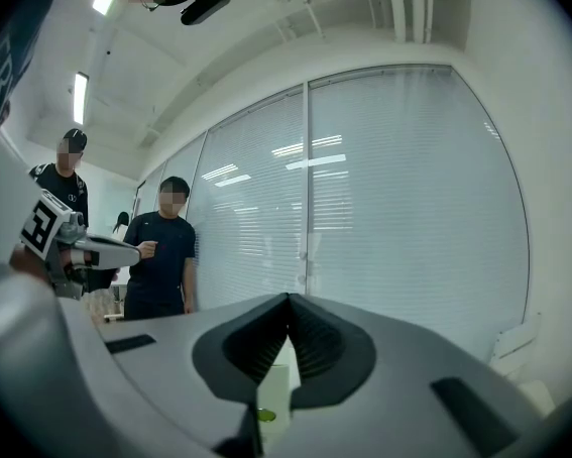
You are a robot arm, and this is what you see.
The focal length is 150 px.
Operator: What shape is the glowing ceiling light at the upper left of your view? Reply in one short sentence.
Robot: It is a long, thin rectangle.
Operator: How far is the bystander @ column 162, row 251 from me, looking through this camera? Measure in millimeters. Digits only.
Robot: 833
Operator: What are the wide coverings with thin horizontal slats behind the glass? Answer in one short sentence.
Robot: They are window blinds.
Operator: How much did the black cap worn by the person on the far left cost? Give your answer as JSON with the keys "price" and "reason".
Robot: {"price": null, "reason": "The cap's price can't be told from the photo."}
